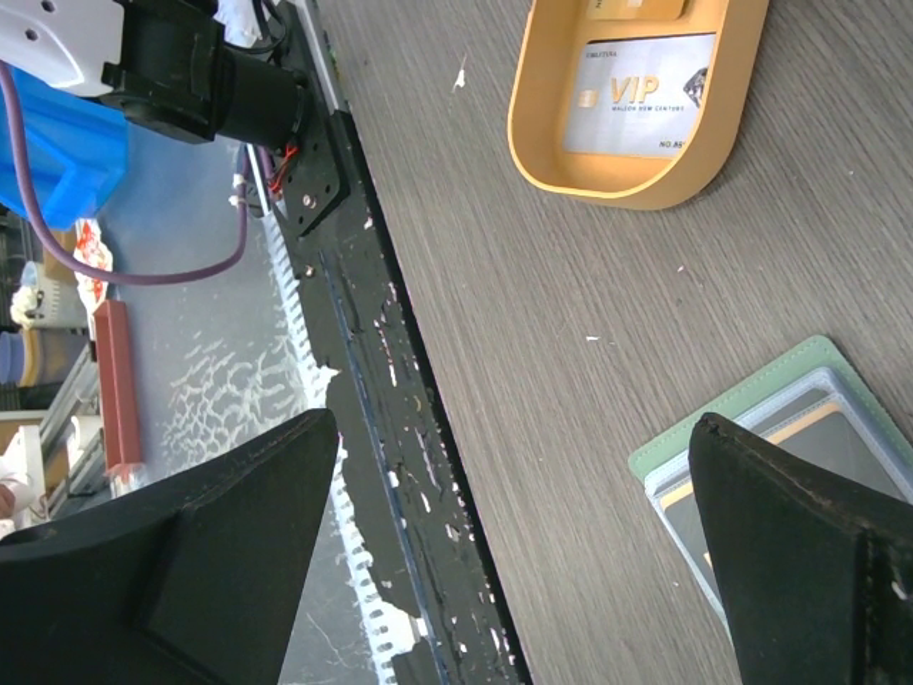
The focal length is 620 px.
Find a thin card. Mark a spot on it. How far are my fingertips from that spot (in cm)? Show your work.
Where the fingertips would meet: pixel (507, 425), depth: about 14.9 cm
Thin card: pixel (639, 84), depth: about 29.0 cm
Forward = object depth - fingertip depth = 29.0 - 14.9 = 14.1 cm
Right of the fingertips: about 5.9 cm
Down from the fingertips: about -14.3 cm
Distance = sqrt(forward^2 + right^2 + down^2) = sqrt(14.1^2 + 5.9^2 + (-14.3)^2) = 20.9 cm
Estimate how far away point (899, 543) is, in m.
0.070
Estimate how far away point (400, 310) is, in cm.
41.1
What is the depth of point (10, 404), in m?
3.123
